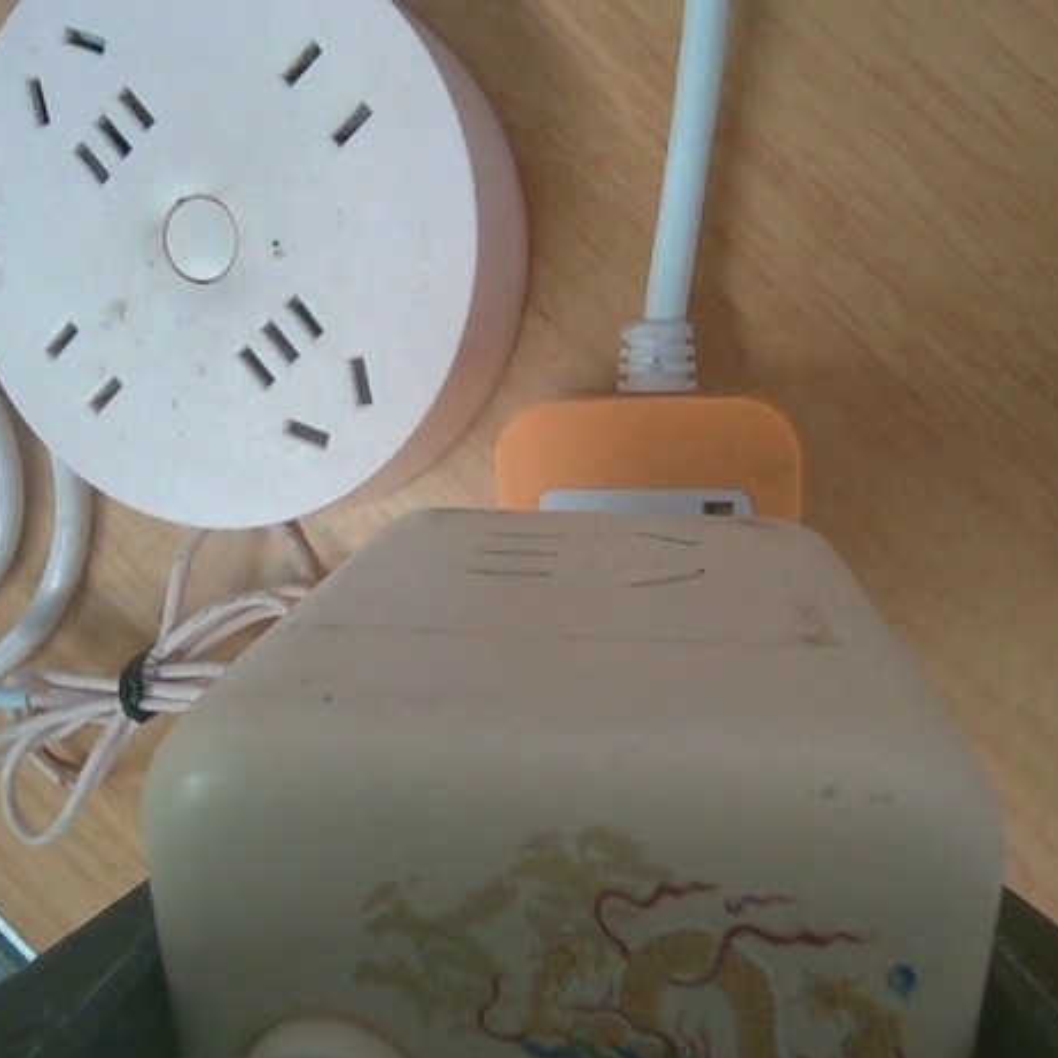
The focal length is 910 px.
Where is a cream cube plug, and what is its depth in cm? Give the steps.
Location: (577, 804)
Endpoints: (145, 805), (997, 805)
Size in pixels = 997 − 145 = 852 px
Physical size ≈ 6.0 cm
Distance from the camera = focal length × physical size / size in pixels = 910 × 6.0 / 852 = 6.4 cm
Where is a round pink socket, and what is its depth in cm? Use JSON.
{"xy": [221, 230], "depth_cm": 15.1}
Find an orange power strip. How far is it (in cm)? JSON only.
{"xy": [646, 453], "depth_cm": 14.1}
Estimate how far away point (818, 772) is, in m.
0.060
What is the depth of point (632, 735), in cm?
6.2
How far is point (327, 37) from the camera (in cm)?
14.1
